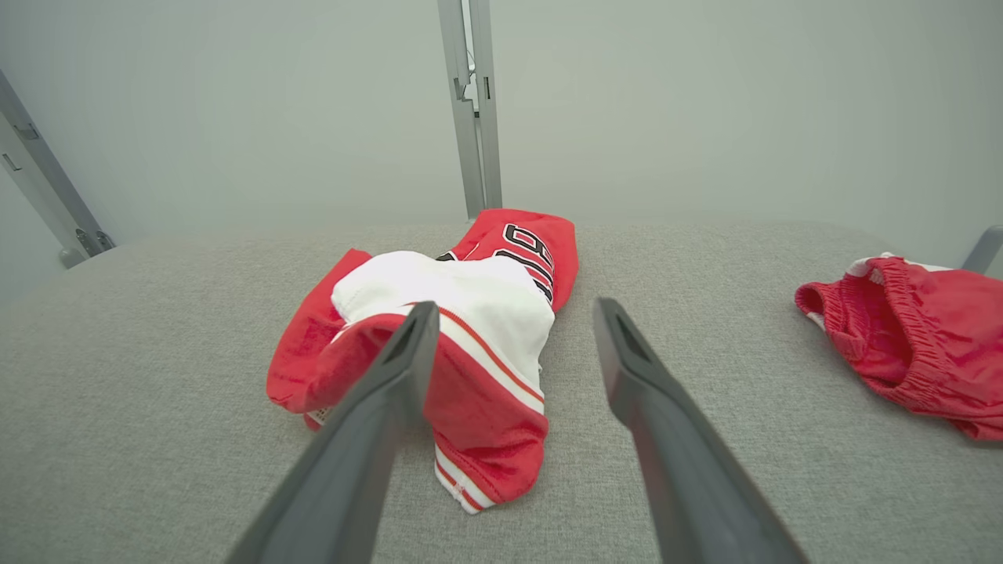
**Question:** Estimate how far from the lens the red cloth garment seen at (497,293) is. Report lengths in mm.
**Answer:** Approximately 219 mm.

